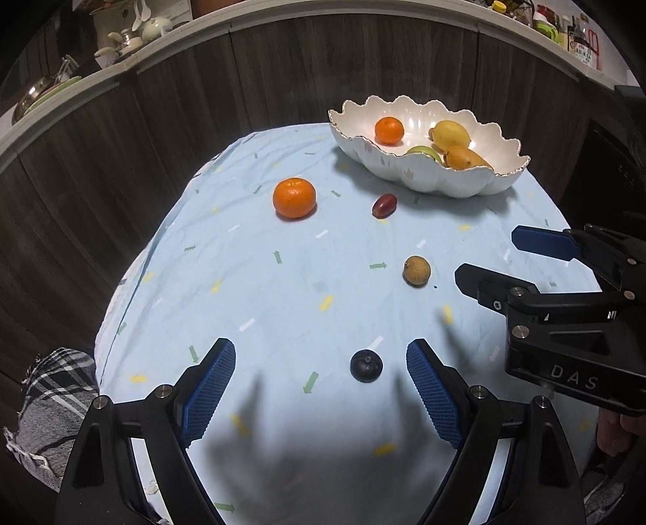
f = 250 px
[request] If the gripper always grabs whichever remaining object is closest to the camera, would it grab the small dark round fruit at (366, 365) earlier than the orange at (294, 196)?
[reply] Yes
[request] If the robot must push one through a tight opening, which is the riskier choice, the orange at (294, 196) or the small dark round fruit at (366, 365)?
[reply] The orange
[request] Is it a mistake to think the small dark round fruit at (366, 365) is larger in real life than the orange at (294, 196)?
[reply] Yes
